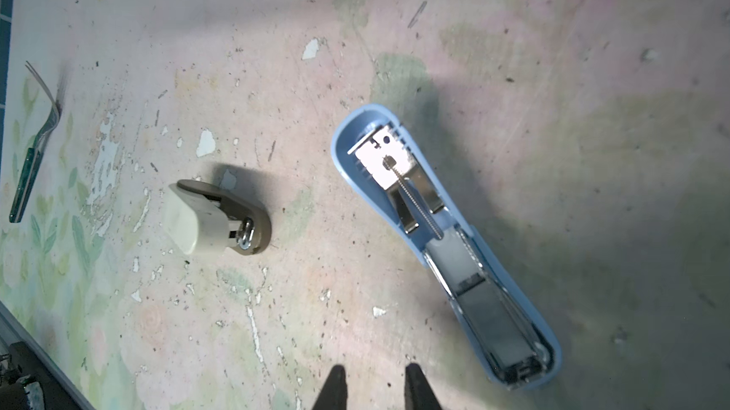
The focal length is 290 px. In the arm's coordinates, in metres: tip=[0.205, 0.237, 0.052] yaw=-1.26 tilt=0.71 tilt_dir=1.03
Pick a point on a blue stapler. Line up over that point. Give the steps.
Blue stapler: at (380, 162)
Where the gripper would land: (412, 338)
Offset right in the picture ~ 0.001 m
Offset up in the picture ~ 0.070 m
Picture right, in the arm's axes = (cos(yaw), sin(yaw)) = (cos(-1.26), sin(-1.26)) = (0.306, -0.952)
Picture up, in the arm's axes = (-sin(yaw), cos(yaw)) = (0.952, 0.306)
Move = offset right * picture right + offset up * picture up = 0.001 * (0.306, -0.952) + 0.070 * (0.952, 0.306) = (0.067, 0.020) m
New position = tip + move = (0.205, 0.237) + (0.067, 0.020) = (0.272, 0.257) m
Length of the move = sqrt(0.067**2 + 0.020**2) = 0.070 m
Lined up before the move (within 0.02 m)? 0.070 >= 0.02, so no
